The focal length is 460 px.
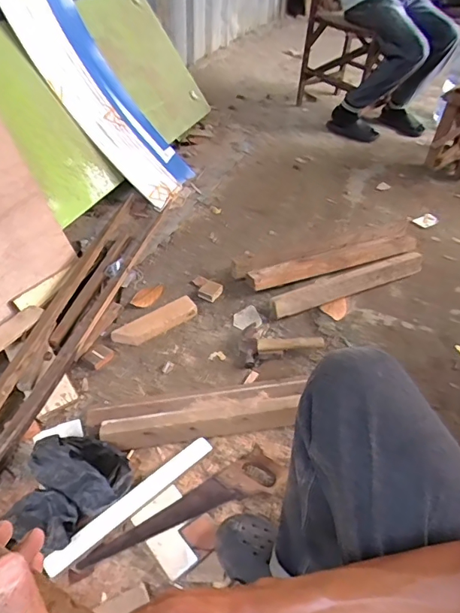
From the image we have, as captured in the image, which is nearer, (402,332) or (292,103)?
(402,332)

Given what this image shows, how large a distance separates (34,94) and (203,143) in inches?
29.63

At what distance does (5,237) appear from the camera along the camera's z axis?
3.871 ft

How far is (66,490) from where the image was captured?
811mm

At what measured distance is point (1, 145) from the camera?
1179mm

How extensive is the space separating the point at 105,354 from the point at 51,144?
0.72 m

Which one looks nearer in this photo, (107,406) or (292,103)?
(107,406)

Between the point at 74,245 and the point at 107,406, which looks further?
the point at 74,245

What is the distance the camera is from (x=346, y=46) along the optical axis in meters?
2.38

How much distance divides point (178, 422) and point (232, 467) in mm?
145

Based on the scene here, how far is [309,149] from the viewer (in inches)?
81.83

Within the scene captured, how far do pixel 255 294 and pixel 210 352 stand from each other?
246mm

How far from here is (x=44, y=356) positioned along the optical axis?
3.654ft

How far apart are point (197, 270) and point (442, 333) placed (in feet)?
2.41

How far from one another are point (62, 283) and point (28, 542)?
104.7 centimetres

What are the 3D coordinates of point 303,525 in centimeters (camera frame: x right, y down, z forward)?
(10.2, 30.6, 64.2)

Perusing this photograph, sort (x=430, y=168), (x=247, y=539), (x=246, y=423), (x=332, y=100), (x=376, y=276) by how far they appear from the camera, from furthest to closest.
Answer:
(x=332, y=100) → (x=430, y=168) → (x=376, y=276) → (x=246, y=423) → (x=247, y=539)

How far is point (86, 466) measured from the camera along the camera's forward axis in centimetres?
81.4

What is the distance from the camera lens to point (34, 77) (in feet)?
4.55

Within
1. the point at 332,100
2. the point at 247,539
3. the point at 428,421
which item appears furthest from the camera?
the point at 332,100

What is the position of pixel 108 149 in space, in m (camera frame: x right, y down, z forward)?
(-0.411, -0.531, 1.558)

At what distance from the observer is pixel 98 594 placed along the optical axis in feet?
2.56

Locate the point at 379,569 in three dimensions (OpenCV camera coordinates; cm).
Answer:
(13.4, 23.6, 41.4)
